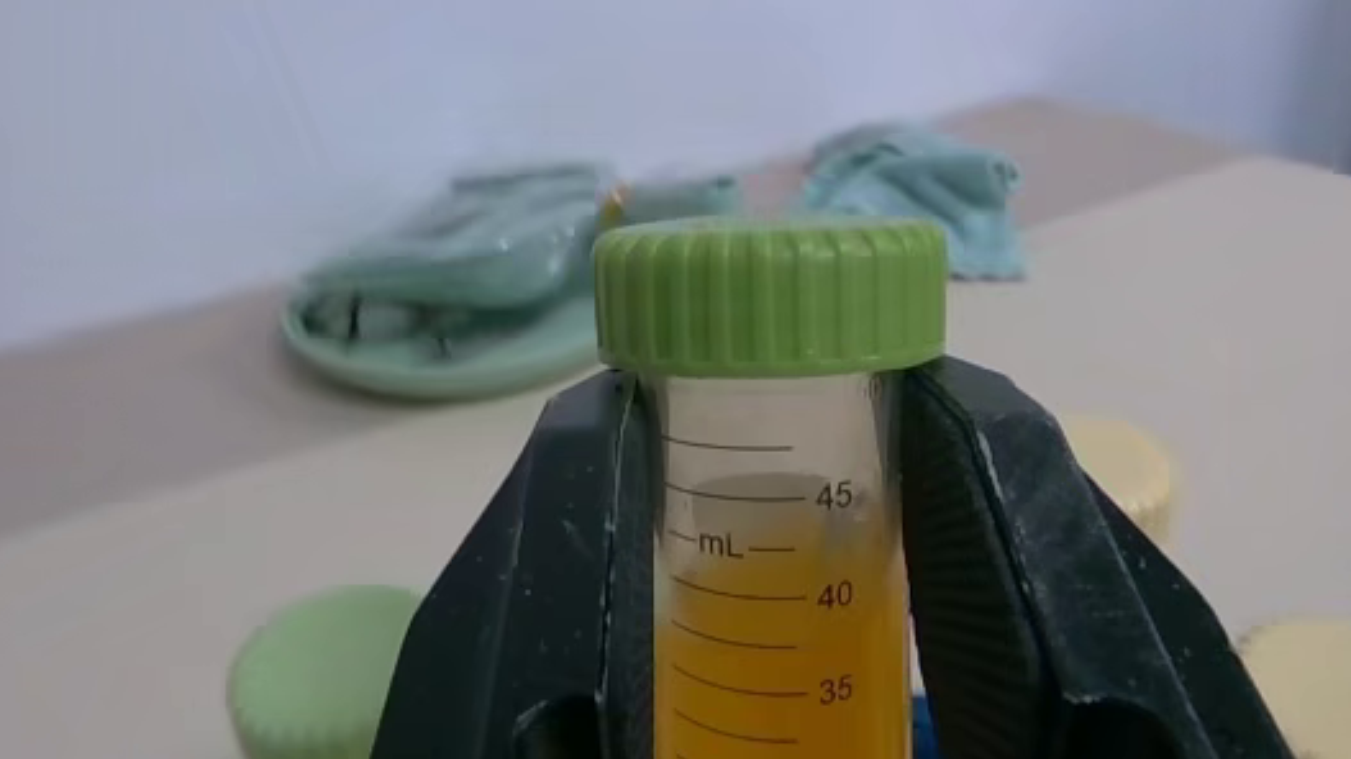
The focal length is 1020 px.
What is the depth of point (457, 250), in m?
0.48
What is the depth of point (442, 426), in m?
0.44
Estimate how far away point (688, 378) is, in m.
0.09
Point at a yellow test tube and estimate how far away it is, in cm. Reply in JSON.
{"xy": [765, 334], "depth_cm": 8.5}
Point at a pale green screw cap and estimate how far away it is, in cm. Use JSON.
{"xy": [703, 298], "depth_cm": 8.5}
